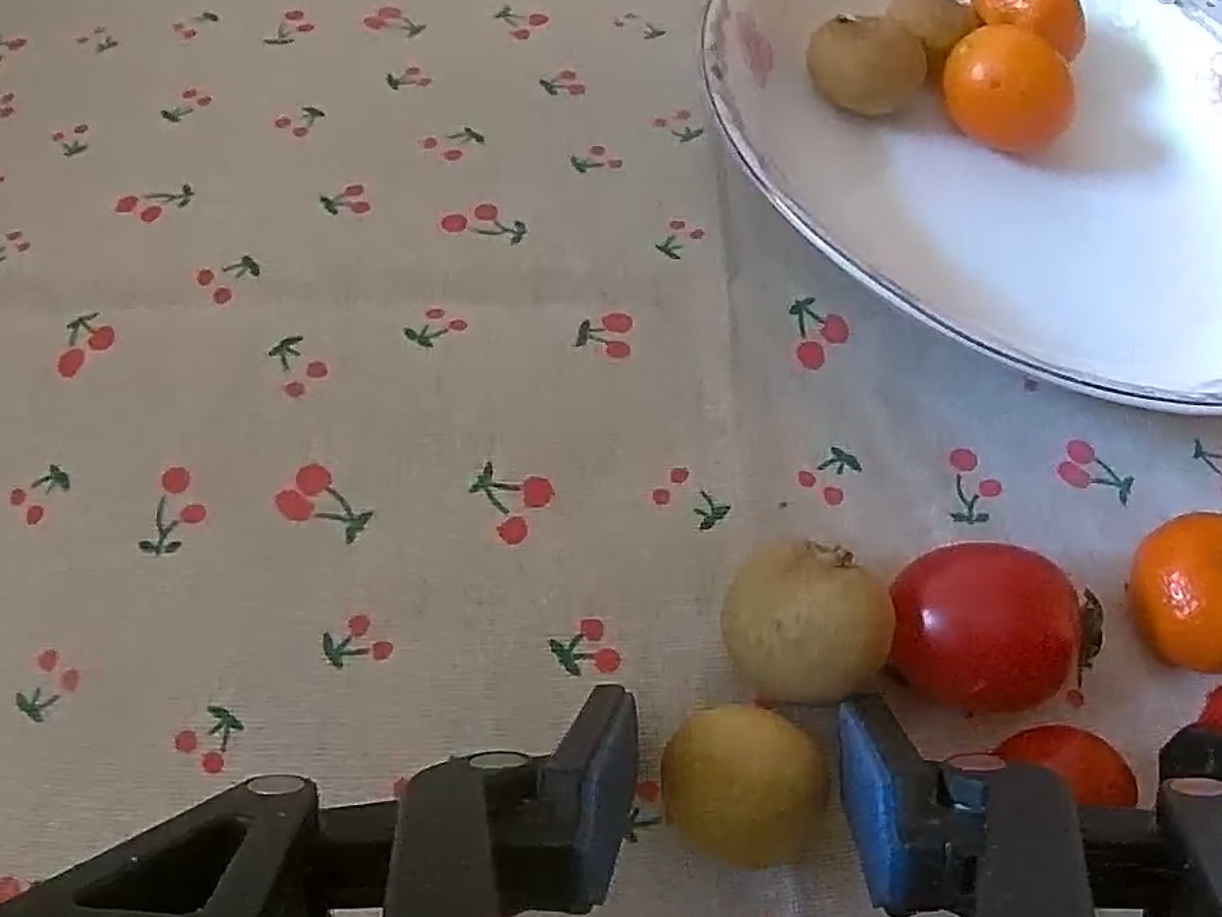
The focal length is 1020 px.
Query: To centre the brown fruit at <806, 621> in the next shot, should the wrist yaw left or right? Answer in JSON.
Result: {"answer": "right"}
Query: Excluding the object nearer the right edge of the view, which one remains, the yellow-brown fruit at <745, 785> or the large tomato at <984, 628>? Answer in JSON.
Result: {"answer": "the yellow-brown fruit"}
